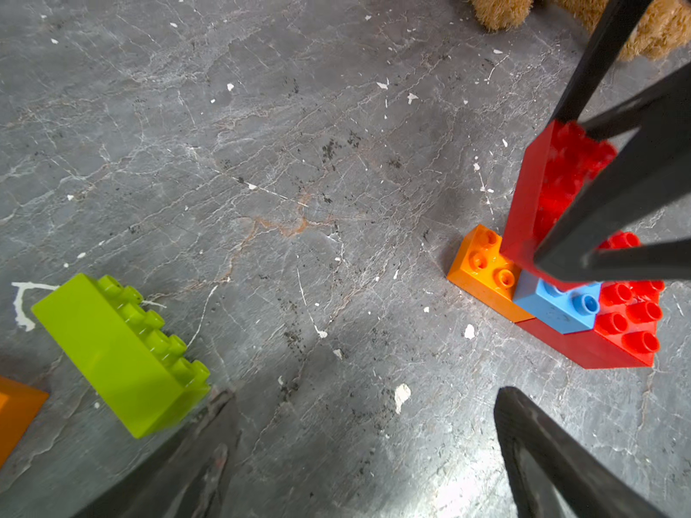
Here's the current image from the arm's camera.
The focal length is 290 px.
Where does the orange square brick seen at [481, 272] sit relative to the end effector, in its frame, along all three axes (inches)? No need to be exact. Use signs: + is right and up and forward.
=> 2, 0, 3
How far left/right must the TCP travel to sit in line with the lime plastic brick seen at [150, 385] (inches)? No need to be exact. Count right as positive.
=> -3
